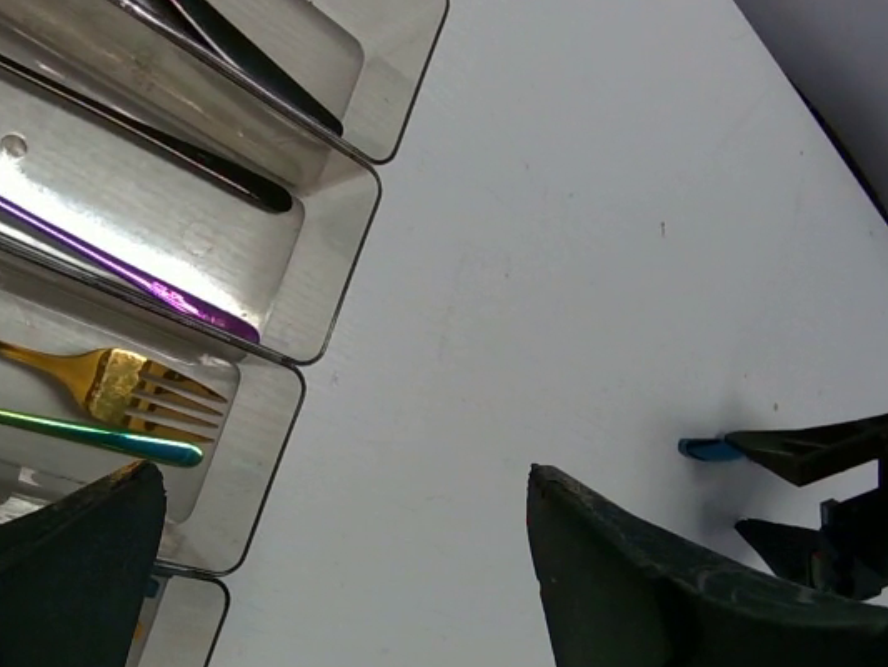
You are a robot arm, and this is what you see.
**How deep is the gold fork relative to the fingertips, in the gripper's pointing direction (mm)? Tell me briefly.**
80 millimeters in the pointing direction.

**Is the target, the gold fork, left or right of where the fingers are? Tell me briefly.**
Looks like left.

